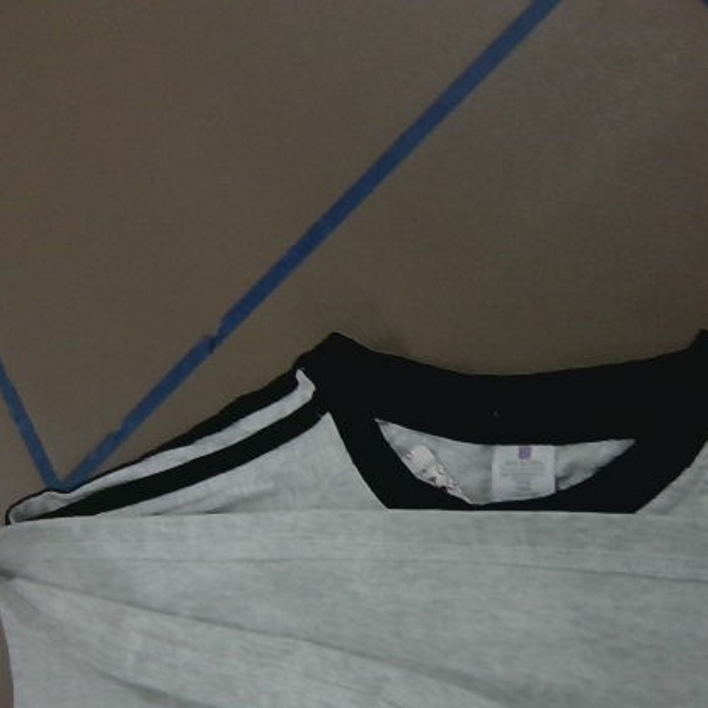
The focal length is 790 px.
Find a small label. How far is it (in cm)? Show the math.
Position in the image: (523, 468)
Endpoints: (493, 473), (554, 471)
Span in pixels = sqrt((554 - 493)**2 + (473 - 471)**2) = 61 px
True span ~ 2.5 cm
Distance from the camera = focal length * true span / span in pixels = 790 * 2.5 / 61 = 32.4 cm
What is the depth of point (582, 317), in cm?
31.3
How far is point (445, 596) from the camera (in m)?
0.318
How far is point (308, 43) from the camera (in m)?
0.387
